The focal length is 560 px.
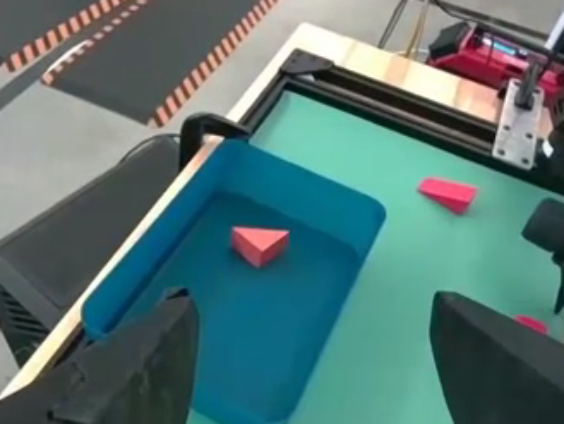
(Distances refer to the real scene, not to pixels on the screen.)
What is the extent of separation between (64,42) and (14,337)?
4.757 ft

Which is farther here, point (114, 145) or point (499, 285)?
point (114, 145)

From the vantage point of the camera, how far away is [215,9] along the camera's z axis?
7.729 ft

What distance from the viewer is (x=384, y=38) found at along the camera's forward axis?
7.877 ft

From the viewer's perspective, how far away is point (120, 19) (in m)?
2.216

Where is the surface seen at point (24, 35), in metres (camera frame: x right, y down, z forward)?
(-0.976, -0.670, 2.074)

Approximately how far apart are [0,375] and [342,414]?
3.513ft

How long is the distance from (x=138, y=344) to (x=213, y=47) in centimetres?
222.0

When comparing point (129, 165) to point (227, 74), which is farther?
point (227, 74)

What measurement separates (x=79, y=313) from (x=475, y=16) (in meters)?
2.686

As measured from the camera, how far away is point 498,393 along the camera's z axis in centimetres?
8.2

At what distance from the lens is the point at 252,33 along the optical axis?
89.83 inches

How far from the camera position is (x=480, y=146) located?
0.712 meters

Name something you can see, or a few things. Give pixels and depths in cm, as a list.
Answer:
- coral wedge [261,246]: 53.8 cm

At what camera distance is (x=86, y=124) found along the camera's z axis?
181.4cm

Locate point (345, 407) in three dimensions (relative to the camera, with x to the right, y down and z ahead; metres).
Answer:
(0.053, 0.166, 0.470)

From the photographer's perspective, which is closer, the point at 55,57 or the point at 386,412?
the point at 386,412

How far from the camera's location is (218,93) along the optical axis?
78.93 inches
